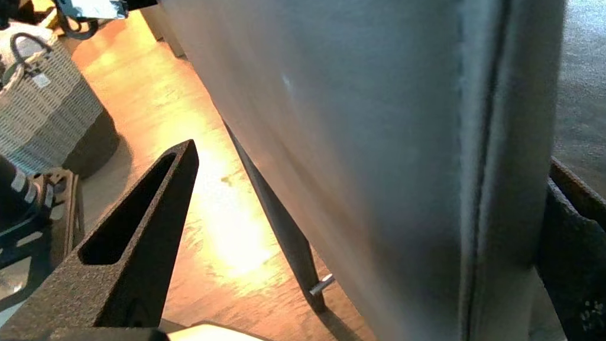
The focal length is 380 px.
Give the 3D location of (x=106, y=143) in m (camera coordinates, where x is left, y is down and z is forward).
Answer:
(0.720, -0.100, 1.423)

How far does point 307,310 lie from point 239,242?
0.26 meters

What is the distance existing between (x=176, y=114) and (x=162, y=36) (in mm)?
726

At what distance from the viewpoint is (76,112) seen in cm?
130.2

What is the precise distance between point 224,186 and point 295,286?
0.40 m

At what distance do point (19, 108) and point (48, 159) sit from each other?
6.96 inches

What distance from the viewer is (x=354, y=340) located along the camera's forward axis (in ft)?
2.39

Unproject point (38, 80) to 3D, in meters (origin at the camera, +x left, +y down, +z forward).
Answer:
(0.797, -0.272, 1.168)

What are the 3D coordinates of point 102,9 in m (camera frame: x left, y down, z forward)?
(0.157, -0.127, 0.301)

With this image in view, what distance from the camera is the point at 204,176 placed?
1.17 m

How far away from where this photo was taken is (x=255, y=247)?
94.0 cm

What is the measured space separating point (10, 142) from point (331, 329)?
3.470 ft

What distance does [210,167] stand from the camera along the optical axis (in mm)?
1187

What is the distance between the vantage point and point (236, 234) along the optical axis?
0.98m

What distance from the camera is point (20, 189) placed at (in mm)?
484

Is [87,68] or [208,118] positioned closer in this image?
[208,118]

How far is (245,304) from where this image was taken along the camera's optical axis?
2.763 feet

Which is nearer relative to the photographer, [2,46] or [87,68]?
[2,46]

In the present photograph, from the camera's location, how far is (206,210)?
1060 mm

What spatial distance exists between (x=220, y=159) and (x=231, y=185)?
0.13 metres
